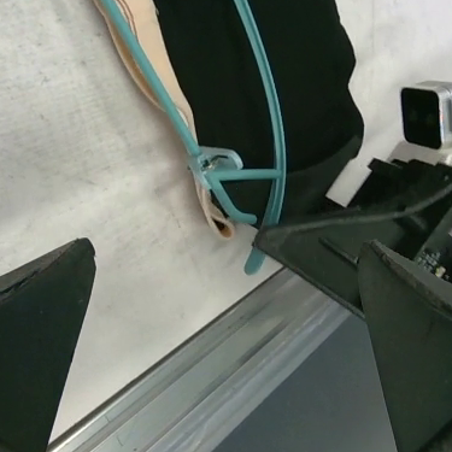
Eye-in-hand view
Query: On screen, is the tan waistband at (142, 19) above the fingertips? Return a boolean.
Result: True.
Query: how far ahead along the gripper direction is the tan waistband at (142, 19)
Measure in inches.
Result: The tan waistband at (142, 19) is 7.3 in ahead.
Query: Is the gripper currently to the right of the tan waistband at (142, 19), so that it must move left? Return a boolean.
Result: true
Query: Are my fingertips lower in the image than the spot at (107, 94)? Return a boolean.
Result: True.
